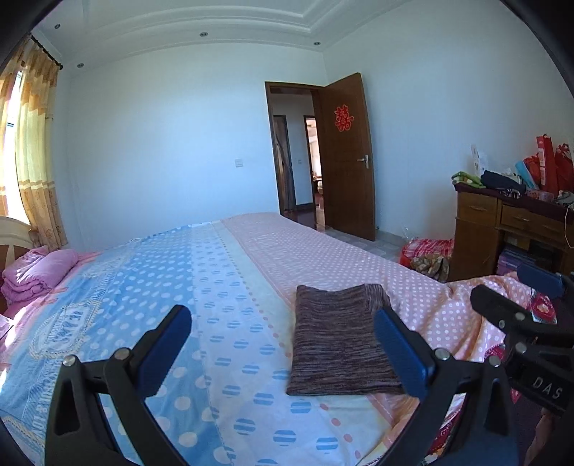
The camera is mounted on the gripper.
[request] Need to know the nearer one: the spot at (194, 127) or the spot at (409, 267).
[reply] spot at (409, 267)
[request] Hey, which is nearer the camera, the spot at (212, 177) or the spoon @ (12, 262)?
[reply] Not in this picture.
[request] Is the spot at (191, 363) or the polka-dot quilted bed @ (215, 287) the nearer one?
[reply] spot at (191, 363)
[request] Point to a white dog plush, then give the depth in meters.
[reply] Can't see any white dog plush.
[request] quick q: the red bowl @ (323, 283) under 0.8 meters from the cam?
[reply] No red bowl visible.
